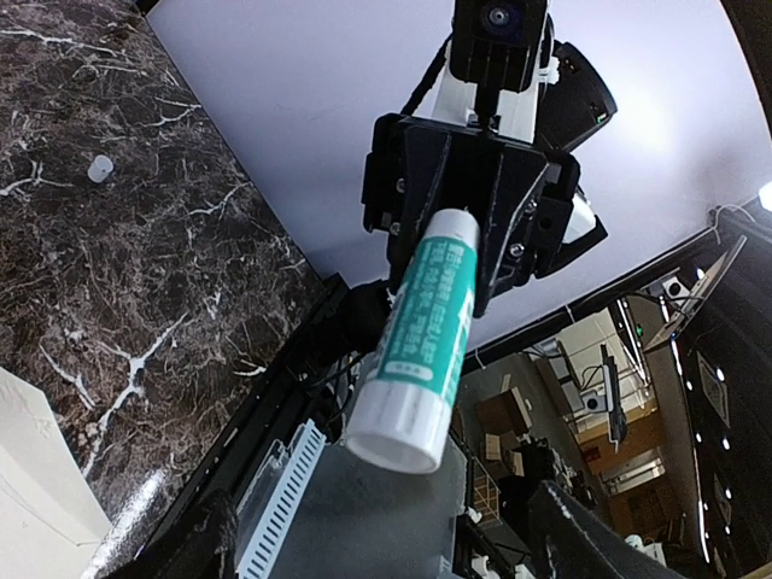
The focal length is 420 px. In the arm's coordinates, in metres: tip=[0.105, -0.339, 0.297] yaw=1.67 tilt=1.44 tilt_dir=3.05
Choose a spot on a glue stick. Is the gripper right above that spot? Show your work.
Glue stick: at (401, 416)
Spot straight below the gripper: (54, 550)
Offset right in the picture ~ -0.017 m (measured parallel to the ground, though from here the point appears right of the landing spot)
Offset up in the picture ~ 0.014 m
Picture right, in the arm's axes = (cos(yaw), sin(yaw)) = (cos(1.67), sin(1.67)) = (-0.099, 0.995)
Picture up, in the arm's axes = (-sin(yaw), cos(yaw)) = (-0.995, -0.099)
Move = offset right * picture right + offset up * picture up = -0.017 * (-0.099, 0.995) + 0.014 * (-0.995, -0.099) = (-0.012, -0.018) m
Goal = tip + move = (0.105, -0.339) + (-0.012, -0.018) = (0.093, -0.357) m
Distance to move = sqrt((-0.012)**2 + (-0.018)**2) = 0.022 m
Lined up (within 0.02 m)? 0.022 >= 0.02, so no
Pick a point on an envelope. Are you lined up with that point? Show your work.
Envelope: at (54, 524)
Spot straight below the gripper: (54, 550)
Offset right in the picture ~ -0.007 m
Offset up in the picture ~ 0.020 m
Picture right, in the arm's axes = (cos(yaw), sin(yaw)) = (cos(1.67), sin(1.67)) = (-0.099, 0.995)
Picture up, in the arm's axes = (-sin(yaw), cos(yaw)) = (-0.995, -0.099)
Move = offset right * picture right + offset up * picture up = -0.007 * (-0.099, 0.995) + 0.020 * (-0.995, -0.099) = (-0.019, -0.009) m
Goal = tip + move = (0.105, -0.339) + (-0.019, -0.009) = (0.086, -0.348) m
Distance to move = sqrt((-0.019)**2 + (-0.009)**2) = 0.021 m
Lined up (within 0.02 m)? 0.021 >= 0.02, so no
